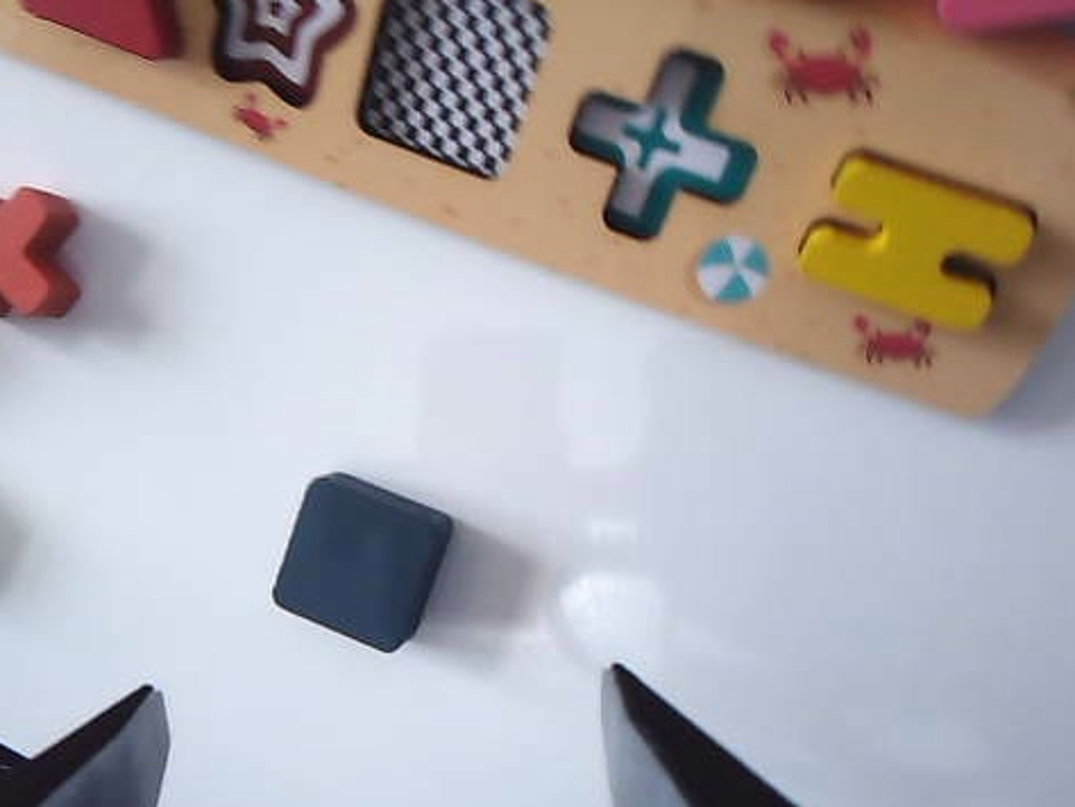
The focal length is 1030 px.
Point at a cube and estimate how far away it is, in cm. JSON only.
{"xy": [364, 561], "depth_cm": 22.4}
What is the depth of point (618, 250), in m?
0.20
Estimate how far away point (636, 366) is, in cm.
21.9
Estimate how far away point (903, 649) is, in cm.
21.5
